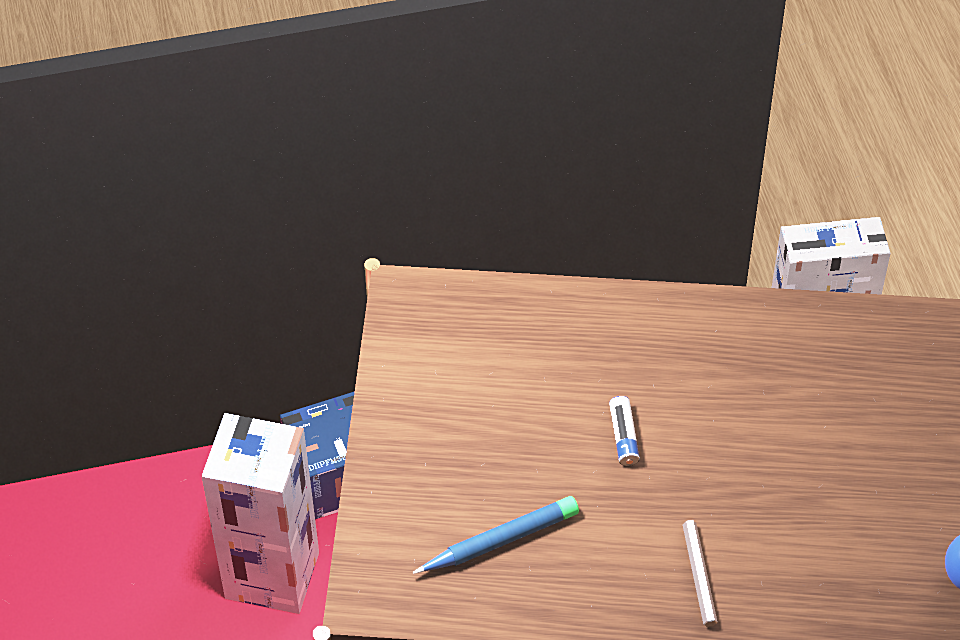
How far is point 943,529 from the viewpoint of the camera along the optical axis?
157.8 cm

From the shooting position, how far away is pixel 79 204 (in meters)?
2.312

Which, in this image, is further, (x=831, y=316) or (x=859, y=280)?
(x=859, y=280)

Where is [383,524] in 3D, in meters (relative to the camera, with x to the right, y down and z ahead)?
(-0.066, 0.139, 1.584)

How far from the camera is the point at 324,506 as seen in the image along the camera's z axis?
6.641 feet

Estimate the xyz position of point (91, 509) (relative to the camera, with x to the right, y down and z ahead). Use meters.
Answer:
(-0.341, 0.167, 2.044)

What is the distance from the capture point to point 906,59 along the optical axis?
3.501 metres

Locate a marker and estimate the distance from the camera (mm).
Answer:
(503, 534), 1564 mm

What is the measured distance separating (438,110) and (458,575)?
85.1 centimetres

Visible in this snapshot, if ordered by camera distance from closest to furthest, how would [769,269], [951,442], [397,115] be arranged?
1. [951,442]
2. [397,115]
3. [769,269]

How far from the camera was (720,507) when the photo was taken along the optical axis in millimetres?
1590

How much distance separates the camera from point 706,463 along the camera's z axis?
161.1 cm

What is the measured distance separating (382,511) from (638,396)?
7.96 inches

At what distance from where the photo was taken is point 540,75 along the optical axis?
231.3 cm

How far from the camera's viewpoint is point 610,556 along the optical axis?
156.8 centimetres

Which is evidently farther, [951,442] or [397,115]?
[397,115]

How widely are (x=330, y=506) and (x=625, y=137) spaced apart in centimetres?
59.8

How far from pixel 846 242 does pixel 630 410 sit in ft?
1.440
